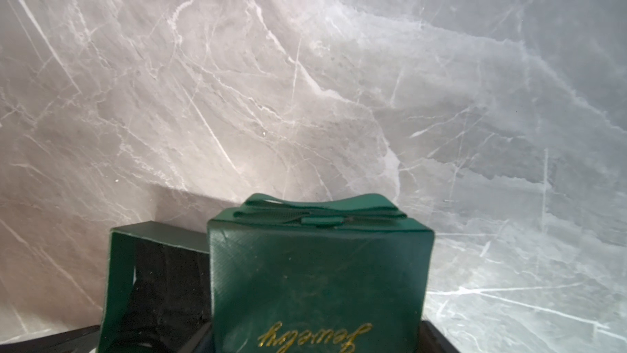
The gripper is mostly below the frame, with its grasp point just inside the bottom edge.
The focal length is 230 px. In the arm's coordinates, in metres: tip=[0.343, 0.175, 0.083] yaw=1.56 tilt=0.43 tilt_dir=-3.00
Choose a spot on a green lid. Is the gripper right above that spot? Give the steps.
Green lid: pixel (316, 279)
Going straight down, the gripper lands at: (319, 334)
Gap right in the picture: about -0.001 m
Gap up in the picture: about 0.023 m
Picture right, in the arm's axes = (cos(yaw), sin(yaw)) = (cos(1.56), sin(1.56)) = (0.011, 1.000)
Picture up, in the arm's axes = (-sin(yaw), cos(yaw)) = (-1.000, 0.011)
Move = gap right * picture right + gap up * picture up = -0.001 * (0.011, 1.000) + 0.023 * (-1.000, 0.011) = (-0.023, -0.001) m
Target = tip + move = (0.343, 0.175) + (-0.023, -0.001) = (0.320, 0.174) m
Length of the move = sqrt((-0.023)^2 + (-0.001)^2) = 0.023 m
Lined up (within 0.02 m)? 0.023 >= 0.02, so no
